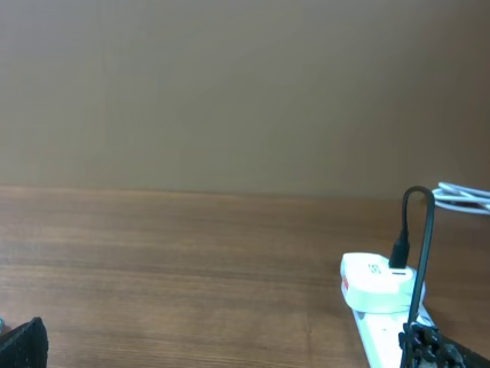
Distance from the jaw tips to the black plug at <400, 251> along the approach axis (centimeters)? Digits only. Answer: 22.6
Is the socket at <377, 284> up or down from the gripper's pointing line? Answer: down
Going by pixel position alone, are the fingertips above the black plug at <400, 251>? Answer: No
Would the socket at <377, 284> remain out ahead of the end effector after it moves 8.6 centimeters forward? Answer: Yes
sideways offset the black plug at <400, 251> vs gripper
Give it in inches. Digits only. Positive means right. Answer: 6.3
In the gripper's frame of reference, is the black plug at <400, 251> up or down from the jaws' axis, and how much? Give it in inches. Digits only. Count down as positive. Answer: 4.4
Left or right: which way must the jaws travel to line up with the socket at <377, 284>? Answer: right
